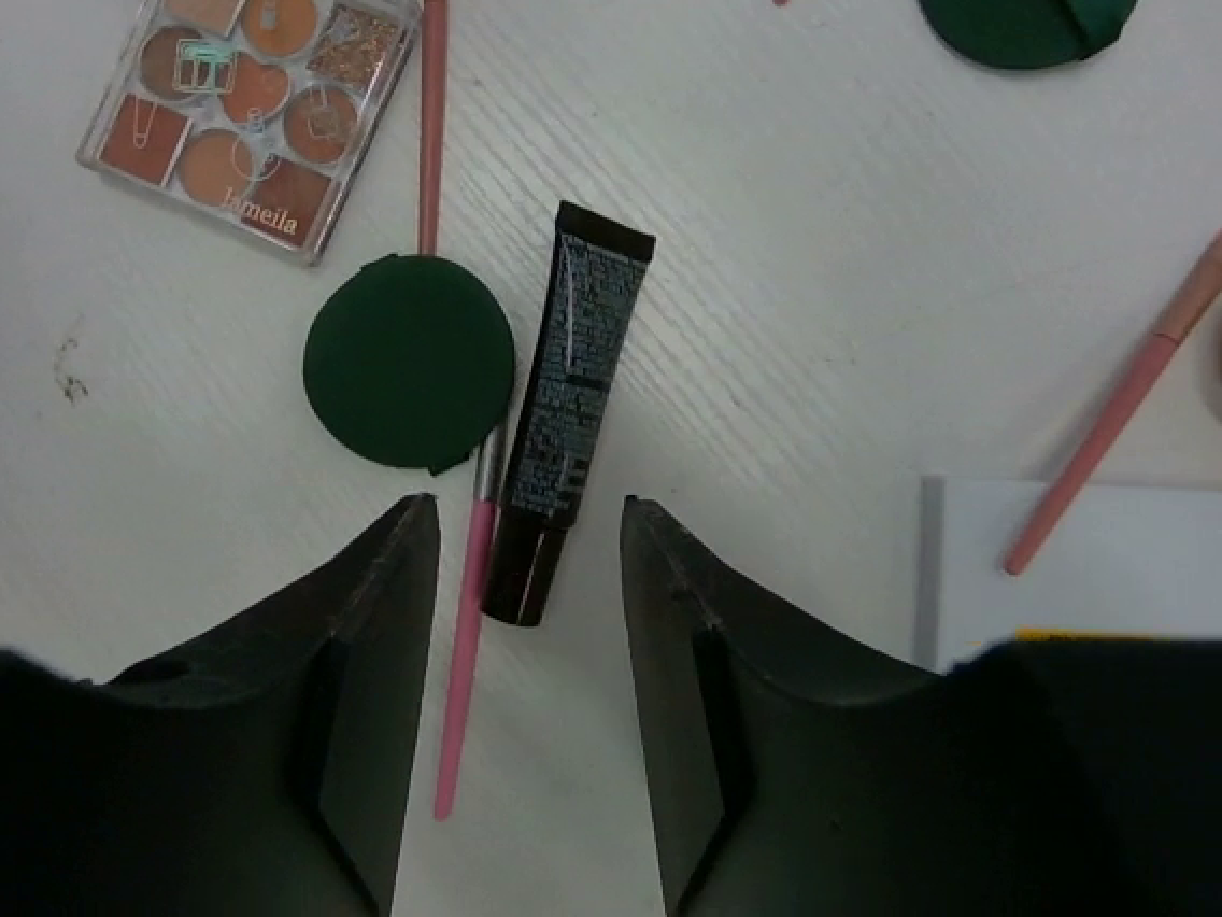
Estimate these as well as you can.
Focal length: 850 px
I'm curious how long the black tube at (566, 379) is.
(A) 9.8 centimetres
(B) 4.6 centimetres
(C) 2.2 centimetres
(A)
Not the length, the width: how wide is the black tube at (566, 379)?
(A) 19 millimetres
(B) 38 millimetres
(A)
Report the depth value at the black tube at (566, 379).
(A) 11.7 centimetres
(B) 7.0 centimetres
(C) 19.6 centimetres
(C)
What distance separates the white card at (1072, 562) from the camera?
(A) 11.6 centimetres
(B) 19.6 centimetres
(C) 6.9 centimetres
(B)
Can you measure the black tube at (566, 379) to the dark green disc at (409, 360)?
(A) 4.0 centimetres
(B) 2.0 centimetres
(A)
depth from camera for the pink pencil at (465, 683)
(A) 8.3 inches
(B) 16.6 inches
(A)
